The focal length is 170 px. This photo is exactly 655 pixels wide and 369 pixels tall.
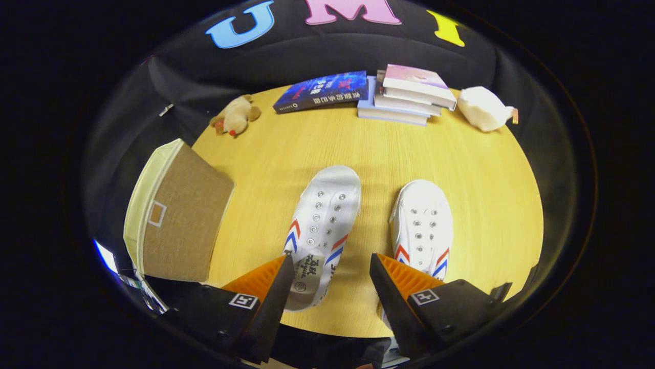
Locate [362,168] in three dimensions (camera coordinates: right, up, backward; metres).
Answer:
(0.052, 0.046, -0.287)

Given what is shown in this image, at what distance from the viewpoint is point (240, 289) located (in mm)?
77

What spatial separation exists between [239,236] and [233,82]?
82.3 centimetres

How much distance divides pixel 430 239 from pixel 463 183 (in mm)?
162

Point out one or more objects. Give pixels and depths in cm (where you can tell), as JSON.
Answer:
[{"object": "storage box", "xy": [179, 220]}, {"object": "table", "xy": [476, 169], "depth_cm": 24.2}]

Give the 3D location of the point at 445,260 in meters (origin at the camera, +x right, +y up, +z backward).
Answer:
(0.134, -0.094, -0.148)

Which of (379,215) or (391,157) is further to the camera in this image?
(391,157)

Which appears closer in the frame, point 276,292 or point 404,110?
point 276,292

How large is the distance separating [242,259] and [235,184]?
0.598 ft

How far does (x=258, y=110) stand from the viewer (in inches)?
17.49

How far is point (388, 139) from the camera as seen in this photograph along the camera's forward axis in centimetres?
31.0

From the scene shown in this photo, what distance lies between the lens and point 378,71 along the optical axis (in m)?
0.388

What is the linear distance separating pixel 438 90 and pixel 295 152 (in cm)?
36.0

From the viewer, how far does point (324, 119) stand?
1.229 feet

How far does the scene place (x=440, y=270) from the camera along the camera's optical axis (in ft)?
0.470

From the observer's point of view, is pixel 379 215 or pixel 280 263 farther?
pixel 379 215

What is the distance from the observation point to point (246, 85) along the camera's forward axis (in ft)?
1.893

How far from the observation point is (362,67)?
456 millimetres
